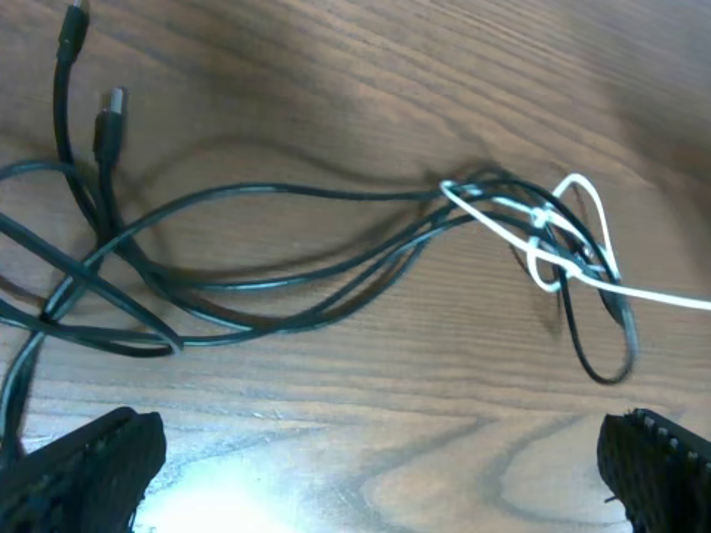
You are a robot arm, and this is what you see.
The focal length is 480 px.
**Question:** the surface at (153, 108) or the surface at (501, 113) nearer to camera
**Answer:** The surface at (153, 108)

**Question:** Distance of the surface at (168, 378) from the lens? Round it.
**Answer:** 9 in

**Question:** The surface at (591, 271) or the surface at (645, 504): which one is nearer the camera?
**Answer:** The surface at (645, 504)

**Question:** Kindly provide the distance between the surface at (168, 378) and the surface at (97, 74). Round it.
**Answer:** 6 in

**Question:** I need to know which of the surface at (97, 74) and the surface at (507, 496) is farther from the camera.
**Answer:** The surface at (507, 496)

**Question:** Tell me the distance between the surface at (591, 271) and the surface at (507, 496). Round it.
**Answer:** 7 in

